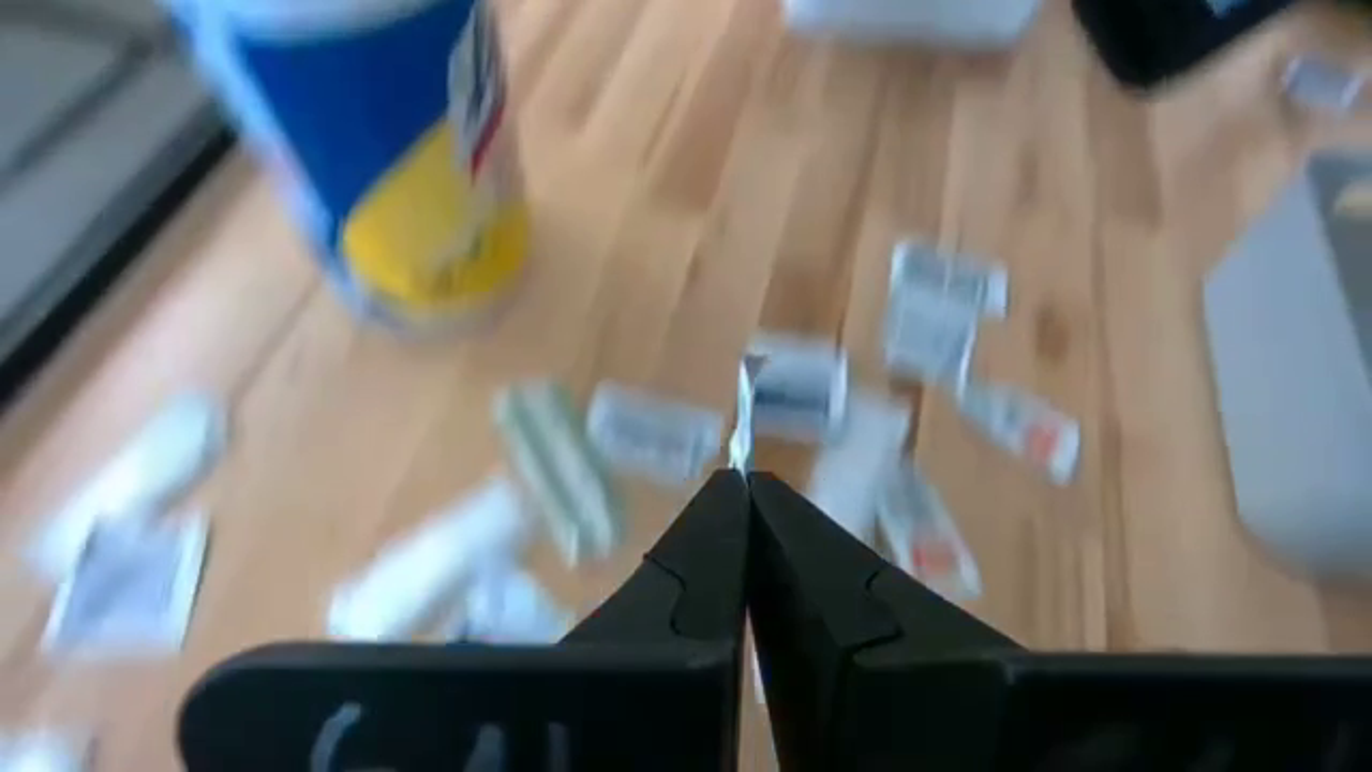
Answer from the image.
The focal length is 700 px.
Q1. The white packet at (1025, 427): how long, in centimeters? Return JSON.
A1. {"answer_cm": 6.0}

